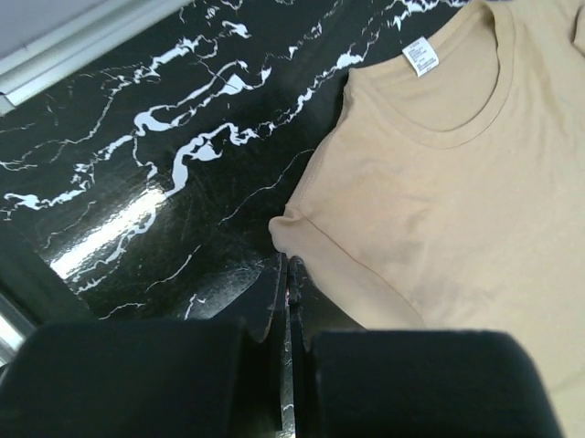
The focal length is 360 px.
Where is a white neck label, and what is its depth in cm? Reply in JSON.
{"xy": [420, 57], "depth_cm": 34.2}
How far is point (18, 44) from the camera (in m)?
0.255
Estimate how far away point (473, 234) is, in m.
0.358
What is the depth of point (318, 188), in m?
0.304
